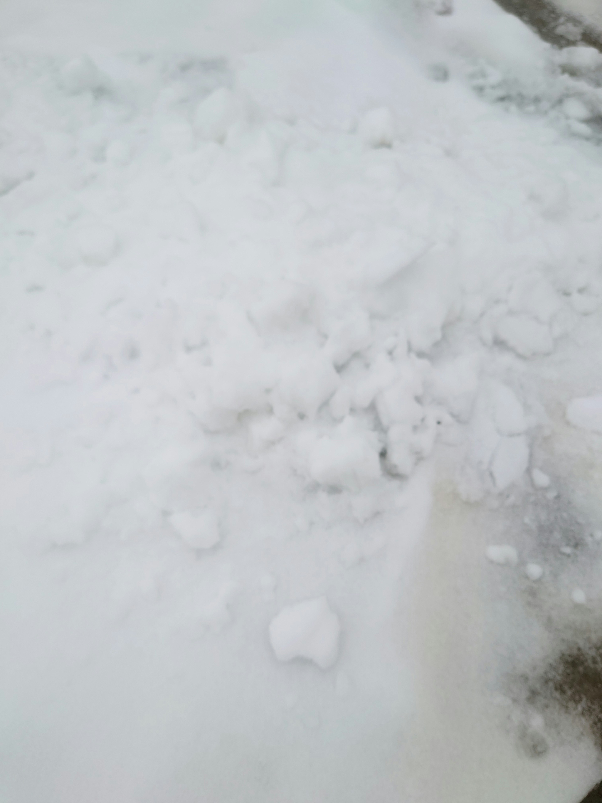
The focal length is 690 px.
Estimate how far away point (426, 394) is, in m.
1.28
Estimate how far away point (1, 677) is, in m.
1.04
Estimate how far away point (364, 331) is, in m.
1.26
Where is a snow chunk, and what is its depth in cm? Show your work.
Pixel: (307, 633)
Edges: (269, 629), (339, 635)
Span in pixels = sqrt((339 - 269)**2 + (635 - 629)**2) = 70 px
Real span ~ 11.0 cm
Depth = focal length * real span / span in pixels = 690 * 11.0 / 70 = 108.4 cm
